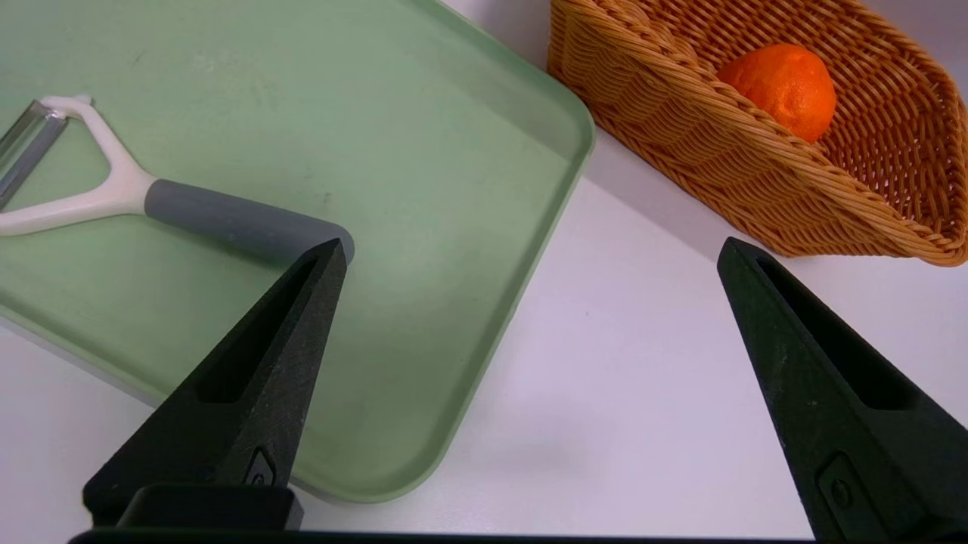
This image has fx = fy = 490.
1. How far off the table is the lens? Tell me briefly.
The camera is at 22.6 cm.
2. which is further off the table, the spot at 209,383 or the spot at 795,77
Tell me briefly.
The spot at 209,383 is higher.
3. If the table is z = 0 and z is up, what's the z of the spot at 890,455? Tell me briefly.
It's 17.9 cm up.
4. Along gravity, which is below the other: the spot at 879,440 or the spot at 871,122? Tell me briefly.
It's the spot at 871,122.
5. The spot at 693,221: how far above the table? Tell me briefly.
It's 0.0 cm up.
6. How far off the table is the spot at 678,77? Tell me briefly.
It's 8.4 cm up.
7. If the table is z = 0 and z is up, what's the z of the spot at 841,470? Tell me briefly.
Its height is 16.9 cm.
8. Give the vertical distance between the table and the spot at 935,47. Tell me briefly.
Its height is 9.0 cm.
